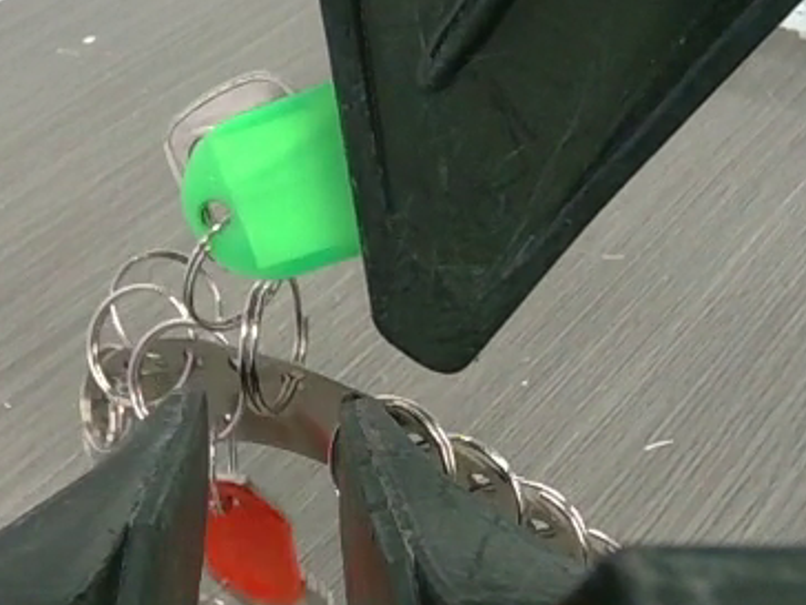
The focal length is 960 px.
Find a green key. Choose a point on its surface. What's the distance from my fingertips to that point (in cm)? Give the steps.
Where the fingertips would meet: pixel (271, 418), depth ≈ 14.9 cm
Green key: pixel (264, 169), depth ≈ 12.0 cm
Ahead = object depth - fingertip depth = 12.0 - 14.9 = -2.9 cm
Right of the fingertips ≈ 0.0 cm
Down from the fingertips ≈ -3.5 cm
Total distance = √(ahead² + right² + down²) = √((-2.9)² + 0.0² + (-3.5)²) = 4.5 cm
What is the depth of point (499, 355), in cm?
35.8
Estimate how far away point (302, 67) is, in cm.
53.0
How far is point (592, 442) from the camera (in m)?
0.325
